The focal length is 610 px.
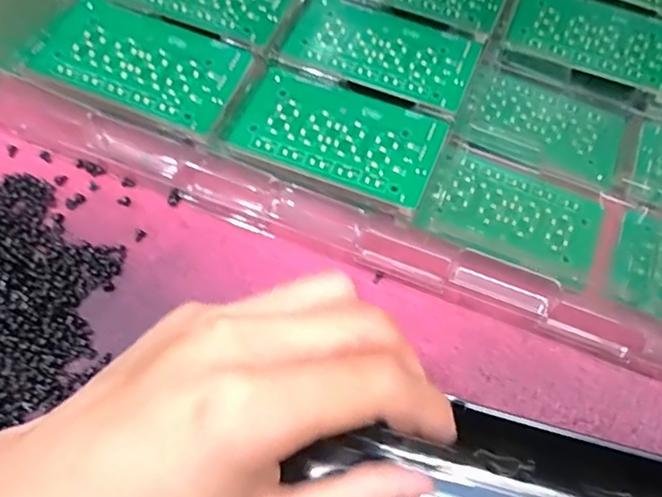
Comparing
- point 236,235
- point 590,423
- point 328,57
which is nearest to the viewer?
point 590,423

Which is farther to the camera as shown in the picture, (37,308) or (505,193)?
(505,193)

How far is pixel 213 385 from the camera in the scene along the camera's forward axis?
16.0 centimetres

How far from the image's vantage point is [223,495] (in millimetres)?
162

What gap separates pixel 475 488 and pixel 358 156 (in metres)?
0.175

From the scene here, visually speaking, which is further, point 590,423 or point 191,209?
point 191,209

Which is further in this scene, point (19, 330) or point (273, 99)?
point (273, 99)

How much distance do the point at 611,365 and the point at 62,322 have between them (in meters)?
0.273

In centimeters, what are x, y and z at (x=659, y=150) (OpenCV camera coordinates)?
(19.4, -5.8, 35.3)

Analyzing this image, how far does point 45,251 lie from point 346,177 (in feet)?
0.516

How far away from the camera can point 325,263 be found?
32.3 cm

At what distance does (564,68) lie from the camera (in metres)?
0.370

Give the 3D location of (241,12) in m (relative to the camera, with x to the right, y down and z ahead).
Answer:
(-0.052, -0.138, 0.374)

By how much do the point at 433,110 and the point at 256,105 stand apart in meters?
0.097

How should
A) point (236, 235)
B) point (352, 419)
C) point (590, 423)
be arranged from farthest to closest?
1. point (236, 235)
2. point (590, 423)
3. point (352, 419)

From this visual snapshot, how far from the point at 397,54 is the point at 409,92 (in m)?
0.030

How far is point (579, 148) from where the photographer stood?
353mm

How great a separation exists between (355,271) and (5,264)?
17.2cm

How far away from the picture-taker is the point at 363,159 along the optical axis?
1.067ft

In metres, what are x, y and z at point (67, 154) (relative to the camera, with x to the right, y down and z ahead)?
(-0.144, -0.051, 0.352)

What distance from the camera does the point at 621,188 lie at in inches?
13.37

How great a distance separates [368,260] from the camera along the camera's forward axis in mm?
321

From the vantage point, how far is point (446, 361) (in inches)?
11.72
